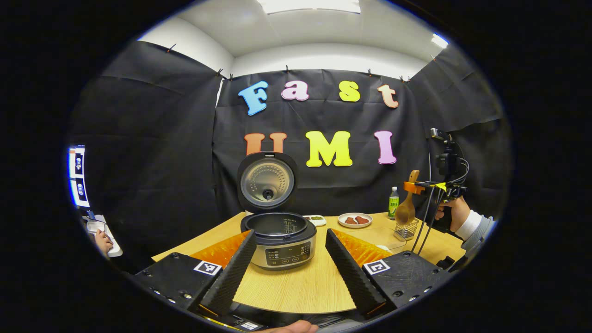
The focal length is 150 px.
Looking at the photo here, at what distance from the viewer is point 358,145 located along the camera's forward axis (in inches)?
41.28

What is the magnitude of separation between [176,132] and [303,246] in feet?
3.38

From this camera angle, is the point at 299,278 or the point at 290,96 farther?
the point at 290,96

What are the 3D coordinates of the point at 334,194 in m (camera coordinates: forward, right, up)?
(1.047, 0.288, -0.212)

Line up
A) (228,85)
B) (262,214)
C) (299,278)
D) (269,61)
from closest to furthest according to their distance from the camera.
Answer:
1. (299,278)
2. (262,214)
3. (228,85)
4. (269,61)

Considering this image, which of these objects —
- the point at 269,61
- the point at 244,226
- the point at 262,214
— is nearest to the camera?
the point at 244,226

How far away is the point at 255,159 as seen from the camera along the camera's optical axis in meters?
0.48

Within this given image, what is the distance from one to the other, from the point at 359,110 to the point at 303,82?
0.54 meters

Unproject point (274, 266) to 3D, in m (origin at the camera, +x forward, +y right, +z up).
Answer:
(0.323, -0.059, -0.308)

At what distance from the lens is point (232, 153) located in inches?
41.11

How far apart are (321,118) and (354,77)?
0.60m

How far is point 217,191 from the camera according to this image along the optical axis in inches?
40.74

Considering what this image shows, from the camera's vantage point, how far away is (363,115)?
1.04 meters

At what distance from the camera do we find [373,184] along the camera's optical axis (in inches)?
40.00

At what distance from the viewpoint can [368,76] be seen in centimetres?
101.6

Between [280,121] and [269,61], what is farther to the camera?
[269,61]

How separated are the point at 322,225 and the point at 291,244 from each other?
45.3 cm

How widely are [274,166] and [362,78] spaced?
4.172ft

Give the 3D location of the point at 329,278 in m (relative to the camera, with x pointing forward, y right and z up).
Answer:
(0.294, 0.094, -0.347)

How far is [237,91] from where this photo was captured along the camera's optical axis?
1.07m

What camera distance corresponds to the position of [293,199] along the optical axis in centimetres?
57.6

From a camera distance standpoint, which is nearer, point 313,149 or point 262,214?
point 262,214

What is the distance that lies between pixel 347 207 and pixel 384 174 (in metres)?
0.41
